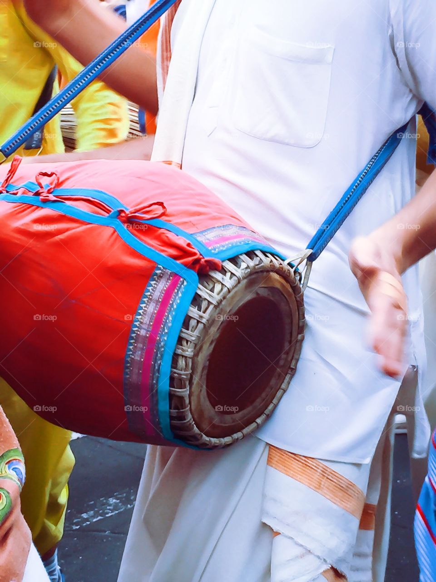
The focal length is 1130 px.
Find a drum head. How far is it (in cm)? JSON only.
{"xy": [236, 350], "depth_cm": 125.6}
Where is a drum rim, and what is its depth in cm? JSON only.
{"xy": [186, 349], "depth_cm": 117.1}
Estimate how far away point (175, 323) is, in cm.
116.4
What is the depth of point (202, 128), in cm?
141.7
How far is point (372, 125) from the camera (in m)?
1.35
